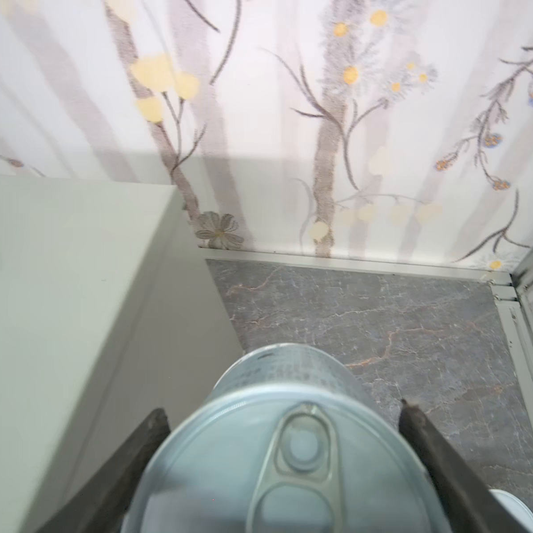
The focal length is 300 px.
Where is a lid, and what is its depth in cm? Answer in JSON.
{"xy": [285, 458], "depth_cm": 6.9}
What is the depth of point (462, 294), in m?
0.550
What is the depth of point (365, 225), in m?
0.563
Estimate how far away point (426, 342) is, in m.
0.503
